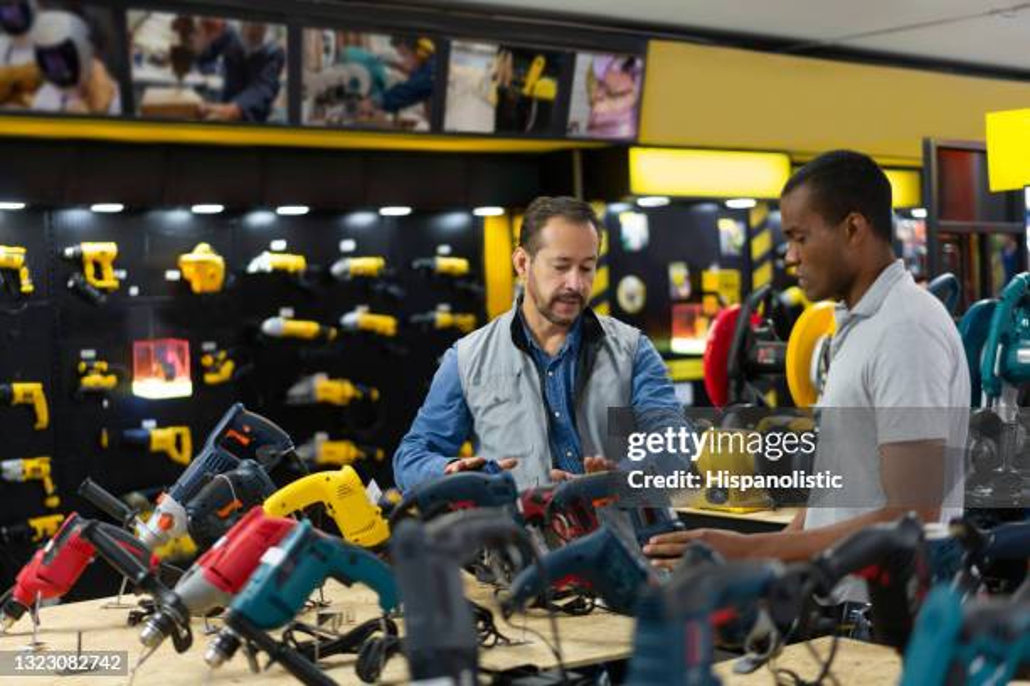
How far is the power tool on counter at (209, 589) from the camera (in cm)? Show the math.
Edge pixels: (272, 516), (152, 649)
True size across the line of sight ~ 34.1 cm
Apparent size = sqrt((272 - 152)**2 + (649 - 516)**2) = 179 px
Focal length ~ 1470 px
Distance = focal length * true size / apparent size = 1470 * 34.1 / 179 = 280.0 cm
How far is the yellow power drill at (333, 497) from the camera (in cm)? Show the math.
Edge pixels: (266, 499), (387, 540)
True size across the line of sight ~ 33.4 cm
Apparent size = sqrt((387 - 266)**2 + (540 - 499)**2) = 128 px
Distance = focal length * true size / apparent size = 1470 * 33.4 / 128 = 383.6 cm
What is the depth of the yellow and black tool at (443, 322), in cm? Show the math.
Edge pixels: (410, 318), (477, 323)
True size across the line of sight ~ 37.4 cm
Apparent size = sqrt((477 - 410)**2 + (323 - 318)**2) = 67 px
Distance = focal length * true size / apparent size = 1470 * 37.4 / 67 = 820.6 cm
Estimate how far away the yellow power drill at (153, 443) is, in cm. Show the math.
Edge pixels: (122, 439), (193, 439)
True size across the line of sight ~ 34.4 cm
Apparent size = 193 - 122 = 71 px
Distance = focal length * true size / apparent size = 1470 * 34.4 / 71 = 712.2 cm
